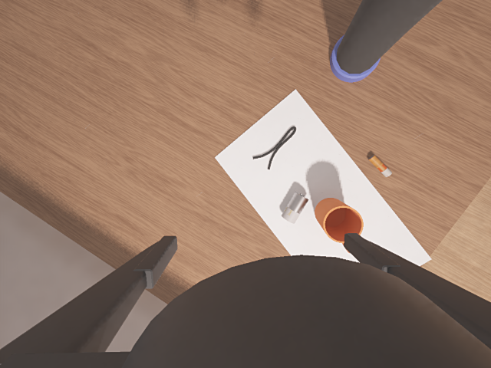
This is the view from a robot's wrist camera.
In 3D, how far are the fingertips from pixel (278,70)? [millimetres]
439 mm
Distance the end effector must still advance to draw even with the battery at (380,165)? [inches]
12.3 in
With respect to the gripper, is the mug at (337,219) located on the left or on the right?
right
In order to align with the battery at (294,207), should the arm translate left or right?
right
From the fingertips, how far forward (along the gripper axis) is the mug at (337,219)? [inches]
12.7 in
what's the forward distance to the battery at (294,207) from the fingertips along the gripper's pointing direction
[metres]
0.313 m
